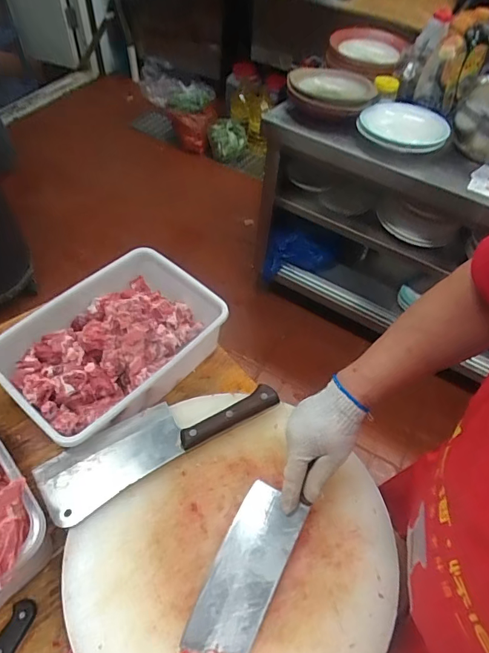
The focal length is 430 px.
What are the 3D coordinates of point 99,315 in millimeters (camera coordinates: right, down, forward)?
(-260, -20, 778)

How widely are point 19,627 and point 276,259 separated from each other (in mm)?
1458

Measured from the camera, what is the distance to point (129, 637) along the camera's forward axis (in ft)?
1.594

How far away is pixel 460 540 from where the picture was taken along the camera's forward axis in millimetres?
324

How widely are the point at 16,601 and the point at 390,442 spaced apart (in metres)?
1.258

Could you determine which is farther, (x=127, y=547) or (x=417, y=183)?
(x=417, y=183)

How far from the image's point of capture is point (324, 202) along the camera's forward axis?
5.369ft

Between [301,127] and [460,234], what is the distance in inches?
25.77

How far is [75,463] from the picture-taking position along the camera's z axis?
23.67 inches

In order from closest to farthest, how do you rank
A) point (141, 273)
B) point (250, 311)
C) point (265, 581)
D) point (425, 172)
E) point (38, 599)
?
point (265, 581) < point (38, 599) < point (141, 273) < point (425, 172) < point (250, 311)

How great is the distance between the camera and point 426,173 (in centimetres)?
129.8

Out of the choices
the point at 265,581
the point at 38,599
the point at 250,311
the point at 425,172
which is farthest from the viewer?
the point at 250,311

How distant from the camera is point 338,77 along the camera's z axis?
156.5cm

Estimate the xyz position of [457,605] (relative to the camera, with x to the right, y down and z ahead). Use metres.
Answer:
(0.166, 0.217, 0.338)

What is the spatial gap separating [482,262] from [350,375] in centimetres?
20.2

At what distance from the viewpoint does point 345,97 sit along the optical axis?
1.449m

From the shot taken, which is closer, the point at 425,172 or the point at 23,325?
the point at 23,325

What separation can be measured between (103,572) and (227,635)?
16.3 centimetres

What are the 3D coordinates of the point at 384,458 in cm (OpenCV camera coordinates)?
(48.9, 46.0, 151.4)

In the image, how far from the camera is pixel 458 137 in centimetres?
132.8

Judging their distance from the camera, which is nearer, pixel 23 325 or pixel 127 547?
pixel 127 547

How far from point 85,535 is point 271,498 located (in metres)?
0.240

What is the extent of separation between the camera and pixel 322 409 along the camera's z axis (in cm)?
55.7
